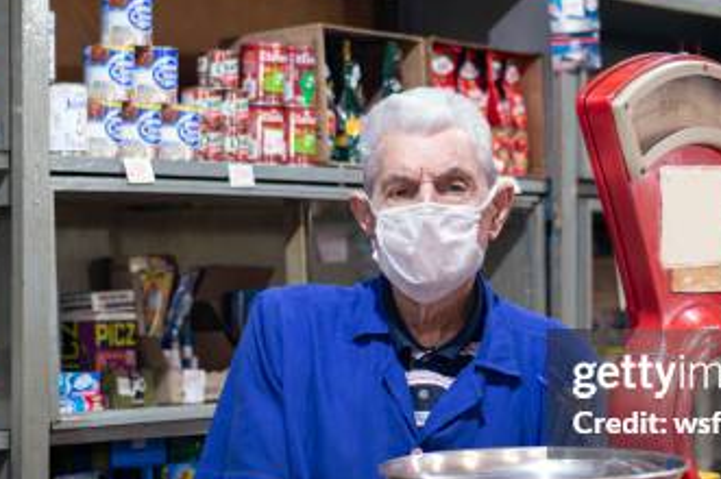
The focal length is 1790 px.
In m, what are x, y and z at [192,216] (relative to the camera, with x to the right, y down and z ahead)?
(-0.40, -0.05, 4.26)

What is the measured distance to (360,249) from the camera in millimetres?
4155

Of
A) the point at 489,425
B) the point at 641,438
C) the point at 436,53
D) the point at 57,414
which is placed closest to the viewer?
the point at 641,438

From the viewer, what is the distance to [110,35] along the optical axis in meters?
3.57

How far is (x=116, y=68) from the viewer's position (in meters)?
3.49

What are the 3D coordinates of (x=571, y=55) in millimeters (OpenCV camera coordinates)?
(497, -434, 4197)

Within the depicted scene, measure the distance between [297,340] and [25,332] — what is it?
35.6 inches

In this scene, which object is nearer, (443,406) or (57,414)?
(443,406)

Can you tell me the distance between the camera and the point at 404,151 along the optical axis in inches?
98.3

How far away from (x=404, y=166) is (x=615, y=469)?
34.0 inches

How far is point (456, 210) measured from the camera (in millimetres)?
2487

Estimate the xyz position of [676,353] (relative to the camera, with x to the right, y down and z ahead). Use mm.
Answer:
(382, 138, 2151)

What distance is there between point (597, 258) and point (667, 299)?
2.81m

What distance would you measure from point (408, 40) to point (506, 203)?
1580mm

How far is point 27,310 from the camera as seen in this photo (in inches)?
128

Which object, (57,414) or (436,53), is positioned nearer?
(57,414)

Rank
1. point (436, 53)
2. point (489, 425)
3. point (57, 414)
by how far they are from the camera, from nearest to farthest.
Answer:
point (489, 425) → point (57, 414) → point (436, 53)

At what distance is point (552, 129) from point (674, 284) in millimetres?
2098

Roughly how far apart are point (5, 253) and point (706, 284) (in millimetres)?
1510

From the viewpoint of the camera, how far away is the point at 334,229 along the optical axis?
13.4ft

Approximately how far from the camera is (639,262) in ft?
7.29

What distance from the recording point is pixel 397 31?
4670 mm

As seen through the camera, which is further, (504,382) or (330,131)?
(330,131)
